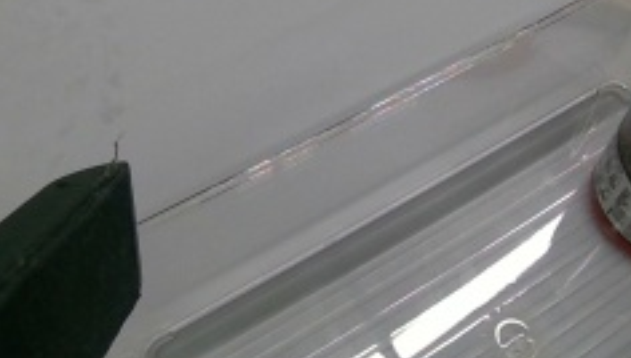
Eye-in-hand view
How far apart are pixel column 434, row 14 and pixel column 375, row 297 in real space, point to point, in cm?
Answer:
16.5 centimetres
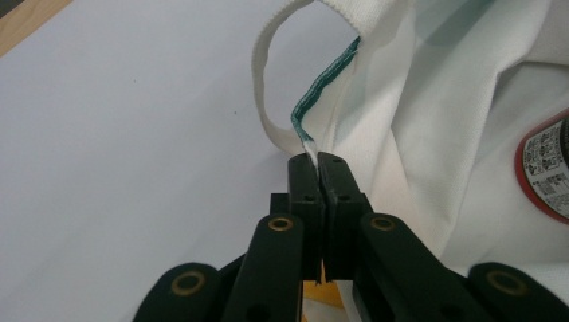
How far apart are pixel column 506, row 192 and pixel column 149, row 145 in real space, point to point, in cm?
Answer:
23.0 centimetres
